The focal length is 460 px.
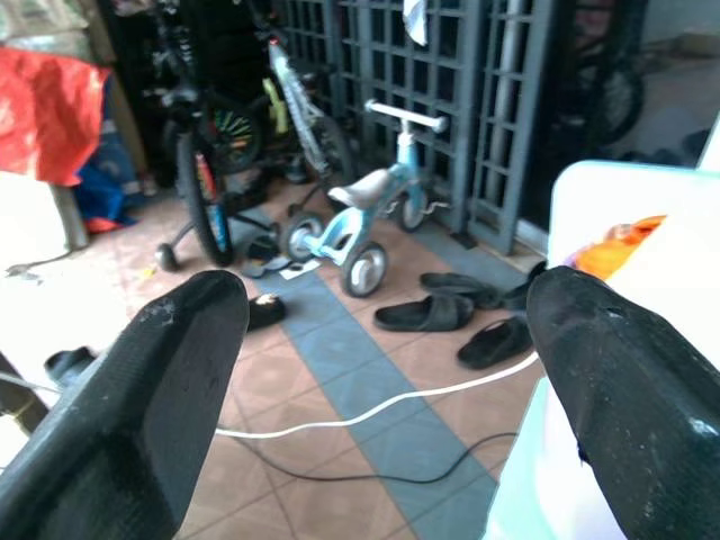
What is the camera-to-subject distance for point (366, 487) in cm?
92.7

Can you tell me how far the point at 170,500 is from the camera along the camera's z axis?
2.64 inches

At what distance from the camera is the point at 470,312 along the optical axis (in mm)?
1264

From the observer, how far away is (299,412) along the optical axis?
1.07 meters

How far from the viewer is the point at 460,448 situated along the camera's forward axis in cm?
97.6

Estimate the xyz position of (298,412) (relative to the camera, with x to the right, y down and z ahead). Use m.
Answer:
(-0.153, 0.336, 1.075)

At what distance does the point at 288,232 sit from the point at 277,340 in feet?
1.20

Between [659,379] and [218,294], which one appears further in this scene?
[218,294]

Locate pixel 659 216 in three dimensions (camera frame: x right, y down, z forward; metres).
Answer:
(0.320, -0.056, 0.494)

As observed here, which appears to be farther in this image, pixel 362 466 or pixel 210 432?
pixel 362 466

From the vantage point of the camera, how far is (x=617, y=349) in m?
0.07

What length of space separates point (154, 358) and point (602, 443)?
0.236ft

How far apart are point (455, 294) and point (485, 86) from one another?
59.6 cm

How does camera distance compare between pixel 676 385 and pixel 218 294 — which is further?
pixel 218 294

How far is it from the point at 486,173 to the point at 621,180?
922 mm

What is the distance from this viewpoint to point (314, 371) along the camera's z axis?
1.17 meters

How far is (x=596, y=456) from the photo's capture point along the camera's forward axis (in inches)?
3.08
